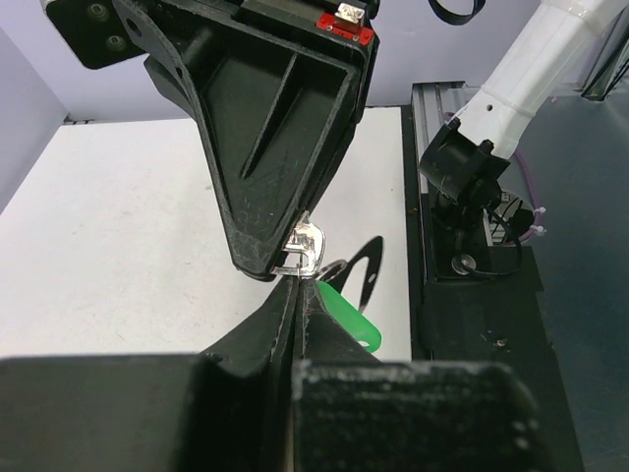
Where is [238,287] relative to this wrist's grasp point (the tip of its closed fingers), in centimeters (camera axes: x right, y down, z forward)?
(-9.7, 4.8, 38.2)

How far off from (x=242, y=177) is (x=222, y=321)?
0.399 meters

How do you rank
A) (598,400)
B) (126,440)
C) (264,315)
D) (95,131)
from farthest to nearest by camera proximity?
(95,131)
(598,400)
(264,315)
(126,440)

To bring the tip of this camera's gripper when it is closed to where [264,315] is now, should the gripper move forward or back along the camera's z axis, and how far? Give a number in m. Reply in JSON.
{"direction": "back", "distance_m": 0.047}

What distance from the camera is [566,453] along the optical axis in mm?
375

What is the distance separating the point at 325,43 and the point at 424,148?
526mm

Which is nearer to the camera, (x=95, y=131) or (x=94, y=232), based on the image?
(x=94, y=232)

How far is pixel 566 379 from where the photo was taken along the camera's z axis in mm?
413

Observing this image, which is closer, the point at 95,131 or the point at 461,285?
the point at 461,285

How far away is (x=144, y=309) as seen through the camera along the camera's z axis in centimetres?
53.3

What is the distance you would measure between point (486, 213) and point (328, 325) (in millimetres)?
506

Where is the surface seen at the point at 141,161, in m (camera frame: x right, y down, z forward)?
(-0.315, -0.144, 0.707)

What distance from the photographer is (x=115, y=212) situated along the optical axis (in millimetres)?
644

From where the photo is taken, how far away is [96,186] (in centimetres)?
68.6

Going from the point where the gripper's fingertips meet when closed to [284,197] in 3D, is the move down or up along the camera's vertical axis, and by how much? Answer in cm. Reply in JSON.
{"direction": "up", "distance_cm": 3.3}

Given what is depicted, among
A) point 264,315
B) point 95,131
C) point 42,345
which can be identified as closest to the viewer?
point 264,315

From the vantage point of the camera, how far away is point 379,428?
3.0 cm

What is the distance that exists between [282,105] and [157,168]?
2.008 ft

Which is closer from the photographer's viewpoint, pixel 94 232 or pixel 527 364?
pixel 527 364

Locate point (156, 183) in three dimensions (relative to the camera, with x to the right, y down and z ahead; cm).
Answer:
(-27.0, -9.9, 66.8)

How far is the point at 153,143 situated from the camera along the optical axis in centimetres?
73.1

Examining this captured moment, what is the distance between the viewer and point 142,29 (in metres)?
0.151

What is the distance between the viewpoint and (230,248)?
13.5cm

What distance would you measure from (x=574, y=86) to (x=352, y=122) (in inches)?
27.18

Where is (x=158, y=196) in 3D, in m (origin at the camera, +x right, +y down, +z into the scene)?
(-0.259, -0.074, 0.650)

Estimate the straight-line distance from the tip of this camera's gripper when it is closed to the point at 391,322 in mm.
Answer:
352

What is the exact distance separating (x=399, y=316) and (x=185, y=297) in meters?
0.289
